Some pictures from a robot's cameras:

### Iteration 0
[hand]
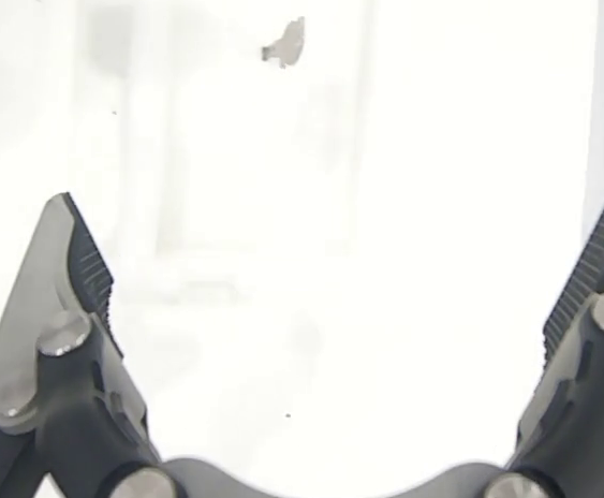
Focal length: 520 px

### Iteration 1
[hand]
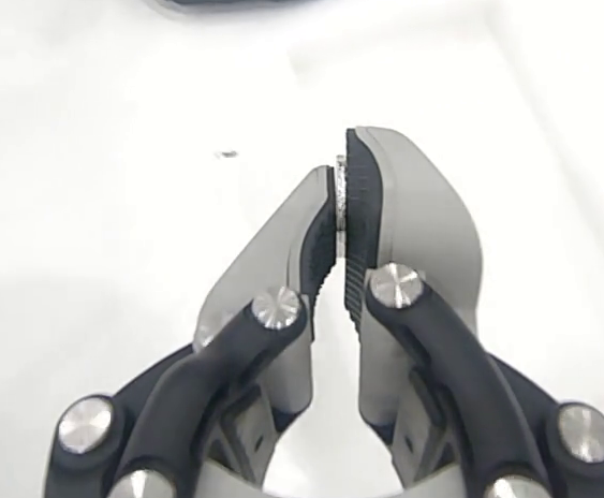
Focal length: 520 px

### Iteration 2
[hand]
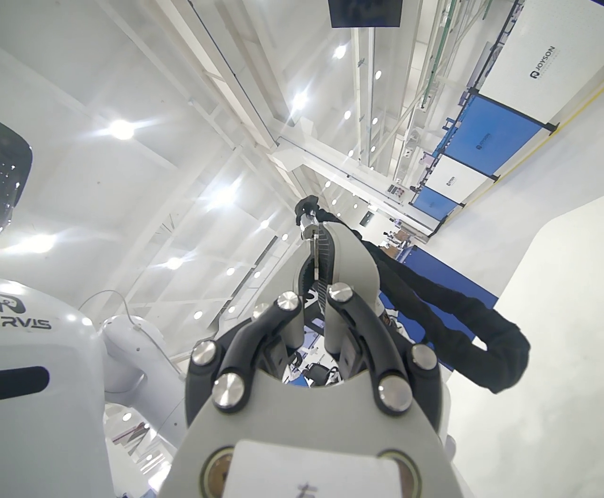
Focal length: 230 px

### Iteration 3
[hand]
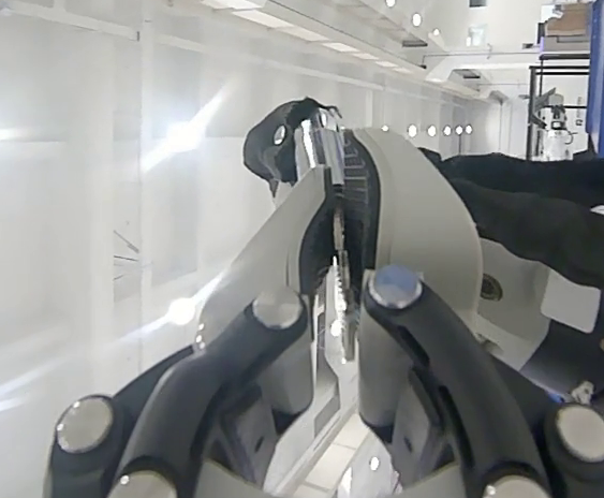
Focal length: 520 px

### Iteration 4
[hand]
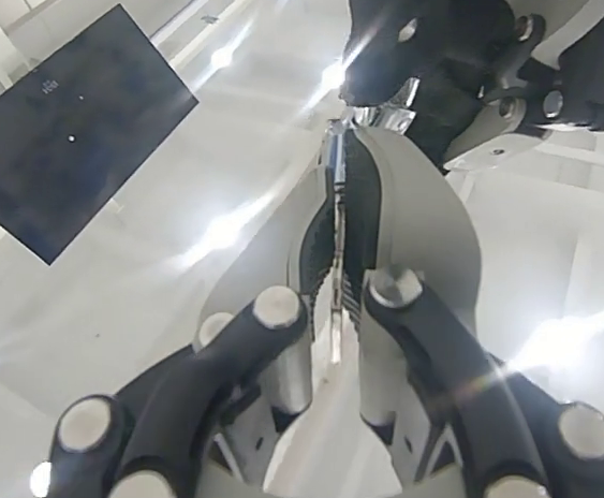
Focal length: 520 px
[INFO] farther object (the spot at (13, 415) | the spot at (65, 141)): The spot at (13, 415).
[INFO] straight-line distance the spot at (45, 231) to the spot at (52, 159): 39 cm.
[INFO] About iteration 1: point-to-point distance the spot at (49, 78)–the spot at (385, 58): 21 cm.
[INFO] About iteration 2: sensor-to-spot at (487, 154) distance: 343 cm.
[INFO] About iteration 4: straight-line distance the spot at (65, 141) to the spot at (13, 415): 281 cm.
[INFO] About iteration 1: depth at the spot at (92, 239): 29 cm.
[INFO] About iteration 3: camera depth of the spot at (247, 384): 9 cm.
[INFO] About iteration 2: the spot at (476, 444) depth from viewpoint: 33 cm.
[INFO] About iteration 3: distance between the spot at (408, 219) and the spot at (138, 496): 8 cm.
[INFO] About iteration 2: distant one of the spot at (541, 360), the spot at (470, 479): The spot at (541, 360).
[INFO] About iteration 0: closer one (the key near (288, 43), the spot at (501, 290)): The key near (288, 43).
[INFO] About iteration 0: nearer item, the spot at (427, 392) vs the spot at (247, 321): The spot at (247, 321).
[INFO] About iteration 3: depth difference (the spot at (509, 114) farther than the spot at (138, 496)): 638 cm.
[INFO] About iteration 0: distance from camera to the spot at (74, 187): 30 cm.
